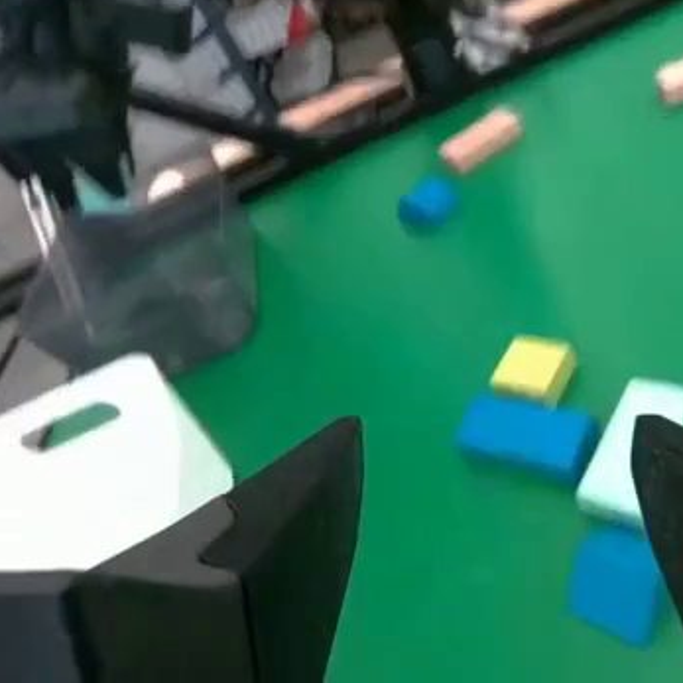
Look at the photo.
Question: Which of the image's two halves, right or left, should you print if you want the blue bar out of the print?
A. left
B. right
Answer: A

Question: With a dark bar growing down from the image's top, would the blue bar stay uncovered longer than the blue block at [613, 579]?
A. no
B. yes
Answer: A

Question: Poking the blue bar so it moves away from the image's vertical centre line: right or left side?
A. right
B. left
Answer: B

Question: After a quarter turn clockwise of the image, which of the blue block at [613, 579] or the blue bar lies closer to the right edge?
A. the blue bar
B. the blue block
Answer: A

